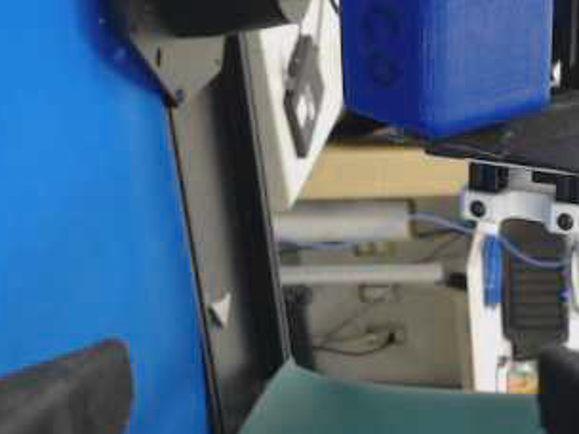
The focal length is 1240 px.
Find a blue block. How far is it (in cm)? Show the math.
Position in the image: (446, 35)
Endpoints: (343, 45), (550, 39)
Size in the image = √((550 - 343)² + (45 - 39)²) = 207 px
Actual size ≈ 5.2 cm
Depth = focal length × actual size / size in the image = 1240 × 5.2 / 207 = 31.1 cm
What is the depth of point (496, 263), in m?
2.34
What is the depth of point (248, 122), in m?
0.89
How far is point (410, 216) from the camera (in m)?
2.45
